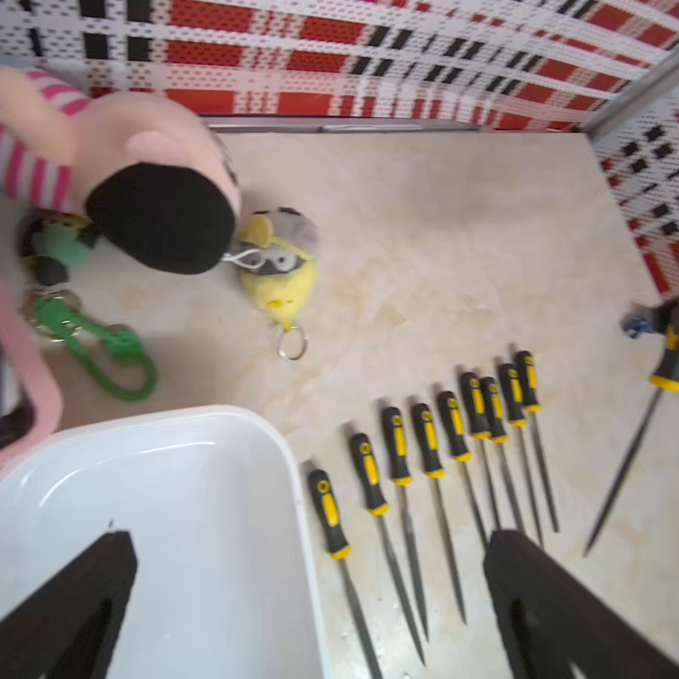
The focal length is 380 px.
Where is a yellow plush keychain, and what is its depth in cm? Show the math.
Position in the image: (278, 239)
Edges: (240, 277), (313, 287)
Size in pixels = √((313 - 240)² + (287 - 277)²) = 74 px
Actual size ≈ 5.8 cm
Depth = focal length × actual size / size in pixels = 380 × 5.8 / 74 = 29.8 cm
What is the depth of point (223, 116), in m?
0.394
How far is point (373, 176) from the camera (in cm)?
42.0
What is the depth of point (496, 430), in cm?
38.0
